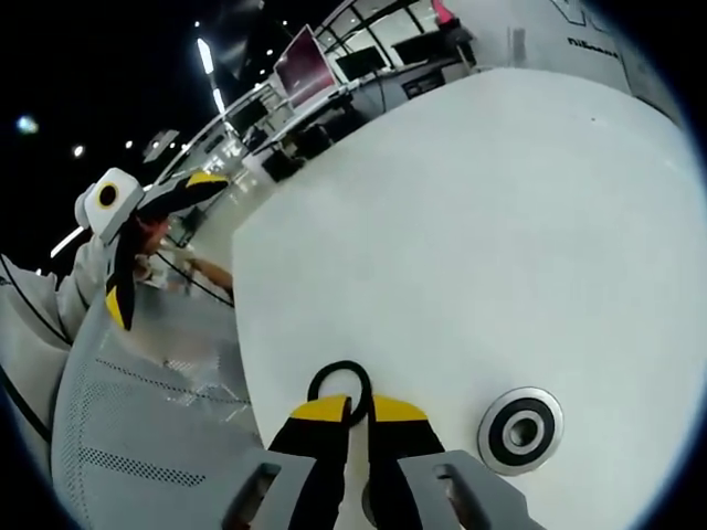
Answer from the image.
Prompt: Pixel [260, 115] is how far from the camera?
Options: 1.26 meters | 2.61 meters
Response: 2.61 meters

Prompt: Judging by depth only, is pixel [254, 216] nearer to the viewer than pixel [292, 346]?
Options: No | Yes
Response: No

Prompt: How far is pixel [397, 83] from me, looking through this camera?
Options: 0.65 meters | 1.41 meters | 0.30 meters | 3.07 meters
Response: 1.41 meters

